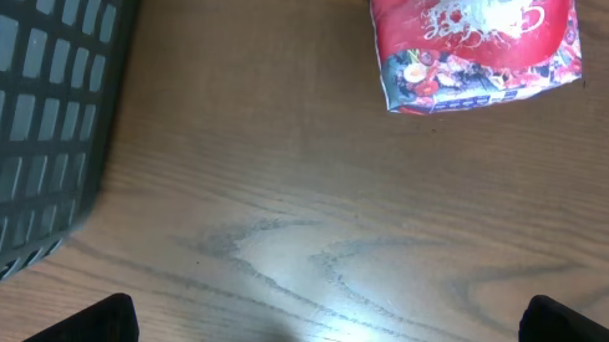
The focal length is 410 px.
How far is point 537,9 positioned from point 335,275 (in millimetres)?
246

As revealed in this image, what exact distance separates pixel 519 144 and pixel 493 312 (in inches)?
5.55

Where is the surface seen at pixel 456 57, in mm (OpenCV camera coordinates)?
(102, -76, 266)

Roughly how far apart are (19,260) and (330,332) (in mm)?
235

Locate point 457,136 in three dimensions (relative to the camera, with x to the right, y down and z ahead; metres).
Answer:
(0.125, -0.028, 0.323)

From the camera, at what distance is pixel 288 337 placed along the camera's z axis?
0.347 meters

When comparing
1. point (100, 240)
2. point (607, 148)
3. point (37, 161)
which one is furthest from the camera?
point (100, 240)

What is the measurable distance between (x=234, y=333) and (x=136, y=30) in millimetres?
273

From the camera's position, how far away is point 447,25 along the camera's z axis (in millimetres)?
262

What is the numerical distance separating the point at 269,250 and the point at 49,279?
20.2cm

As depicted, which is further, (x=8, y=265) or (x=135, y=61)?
(x=135, y=61)

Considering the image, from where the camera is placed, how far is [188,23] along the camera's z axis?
1.127ft

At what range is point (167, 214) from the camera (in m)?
0.354

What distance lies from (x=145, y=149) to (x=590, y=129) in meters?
0.369

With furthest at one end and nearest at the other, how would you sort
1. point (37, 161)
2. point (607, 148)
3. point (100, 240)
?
point (100, 240) > point (607, 148) > point (37, 161)

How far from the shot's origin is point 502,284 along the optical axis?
1.065 ft

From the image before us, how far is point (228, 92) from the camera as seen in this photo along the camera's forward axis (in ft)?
1.123

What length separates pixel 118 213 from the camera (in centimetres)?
35.8

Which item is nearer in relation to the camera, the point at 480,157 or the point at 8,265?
the point at 8,265

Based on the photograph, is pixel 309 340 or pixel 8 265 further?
pixel 309 340

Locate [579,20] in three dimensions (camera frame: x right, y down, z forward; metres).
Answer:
(0.218, -0.120, 0.308)

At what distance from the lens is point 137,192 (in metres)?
0.356

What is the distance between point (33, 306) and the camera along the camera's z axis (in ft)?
1.220
